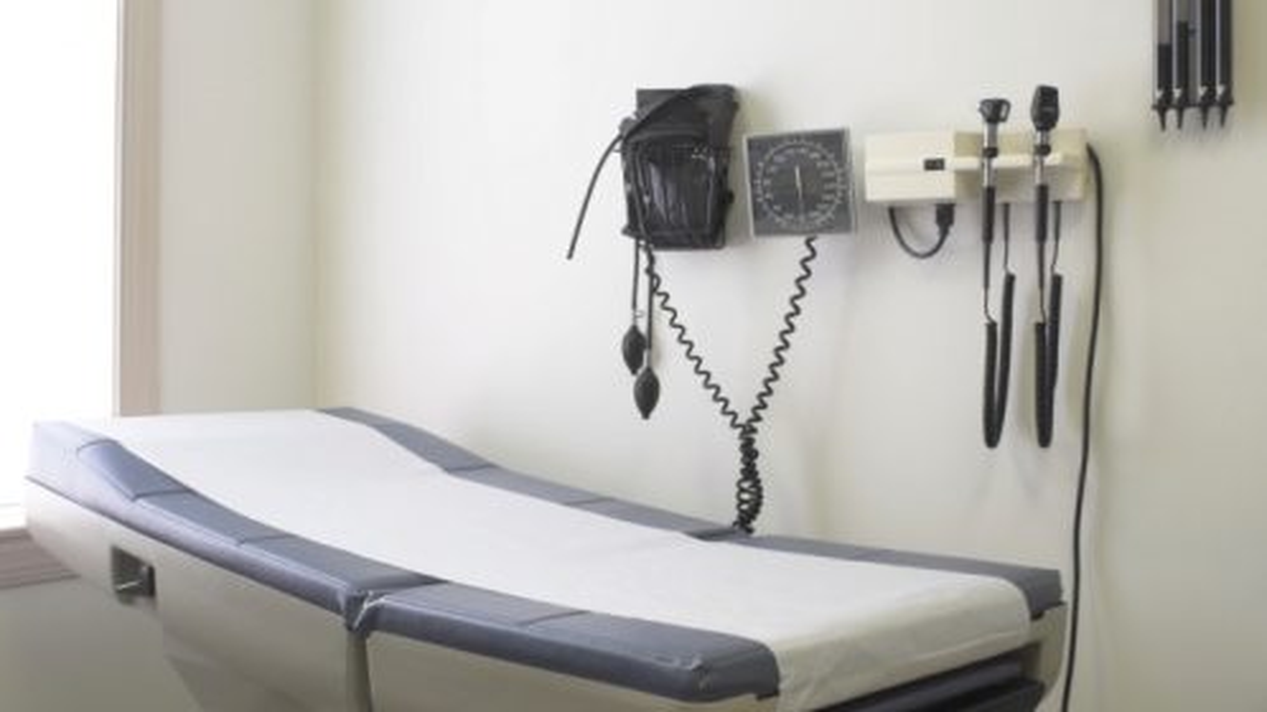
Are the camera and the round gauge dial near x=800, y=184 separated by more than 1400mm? Yes
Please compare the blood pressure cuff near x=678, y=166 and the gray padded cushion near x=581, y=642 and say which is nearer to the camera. gray padded cushion
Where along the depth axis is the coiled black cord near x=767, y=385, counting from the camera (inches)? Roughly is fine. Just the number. 116
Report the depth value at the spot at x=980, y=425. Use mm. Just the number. 2720
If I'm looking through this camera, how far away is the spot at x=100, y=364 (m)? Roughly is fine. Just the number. 3.49
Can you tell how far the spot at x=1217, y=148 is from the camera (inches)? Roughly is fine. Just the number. 99
